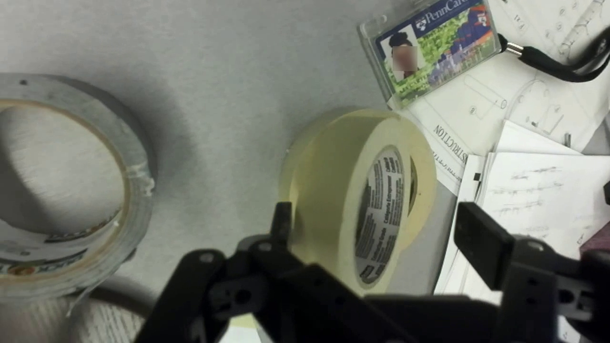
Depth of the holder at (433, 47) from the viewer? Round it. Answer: roughly 10 in
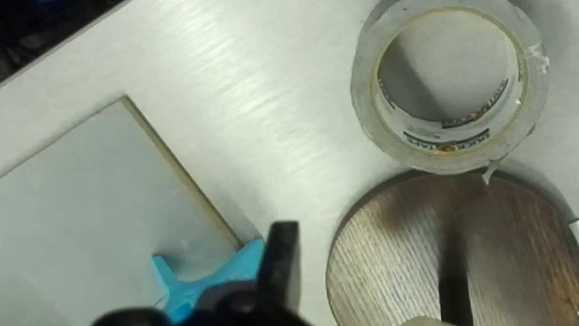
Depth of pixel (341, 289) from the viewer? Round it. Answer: roughly 17 in
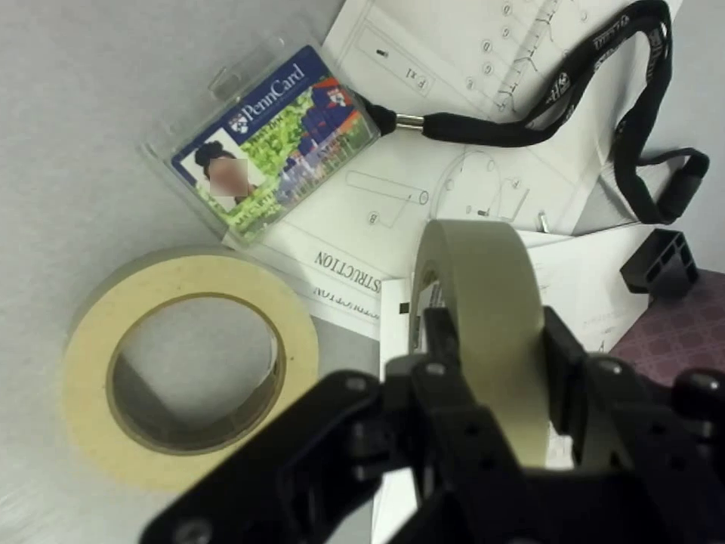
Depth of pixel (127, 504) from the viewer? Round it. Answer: roughly 11 in
